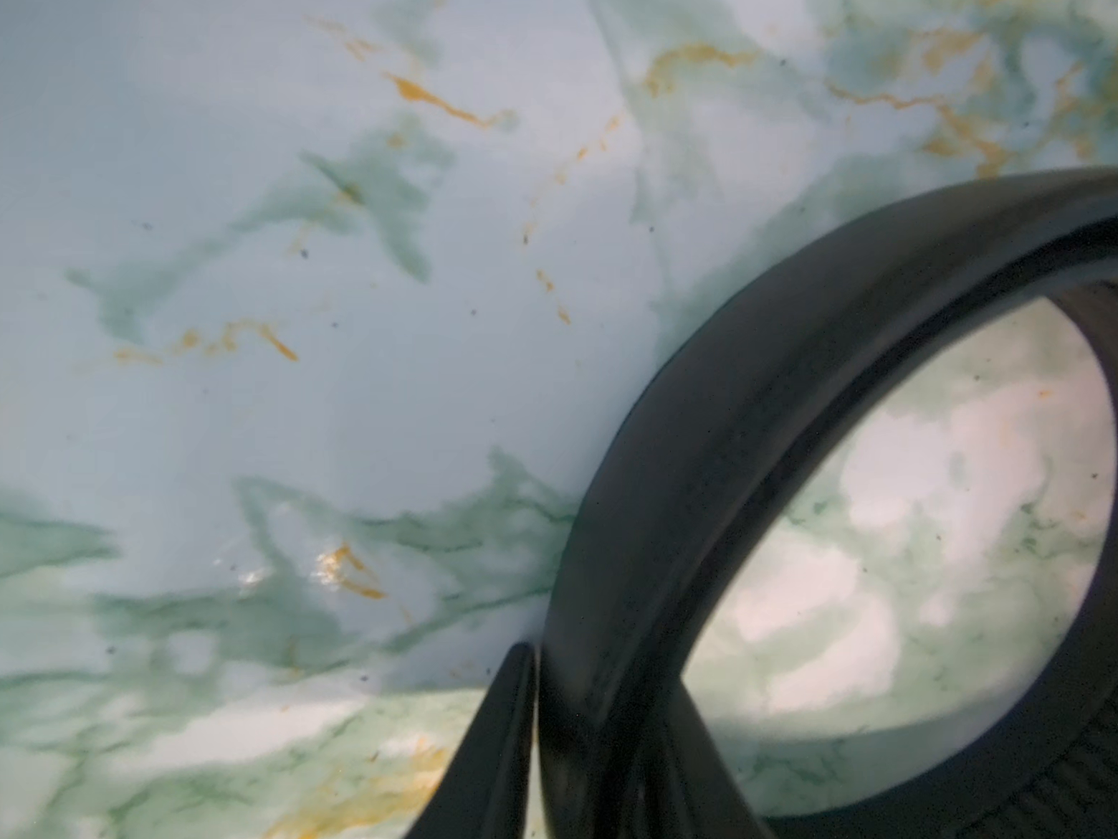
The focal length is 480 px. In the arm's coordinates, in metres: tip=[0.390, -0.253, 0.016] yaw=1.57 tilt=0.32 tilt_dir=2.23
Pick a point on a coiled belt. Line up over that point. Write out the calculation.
Coiled belt: pixel (1105, 766)
Going straight down, the gripper lands at: (576, 667)
Error right in the picture ≈ 0.142 m
Error up in the picture ≈ -0.050 m
Picture right, in the arm's axes = (cos(yaw), sin(yaw)) = (cos(1.57), sin(1.57)) = (0.001, 1.000)
Picture up, in the arm's axes = (-sin(yaw), cos(yaw)) = (-1.000, 0.001)
Move = error right × picture right + error up × picture up = 0.142 × (0.001, 1.000) + (-0.050) × (-1.000, 0.001) = (0.050, 0.142) m
Goal = tip + move = (0.390, -0.253) + (0.050, 0.142) = (0.440, -0.111) m
Length of the move = √(0.050² + 0.142²) = 0.151 m
Lined up to begin with (within 0.02 m)? 0.151 ≥ 0.02, so no
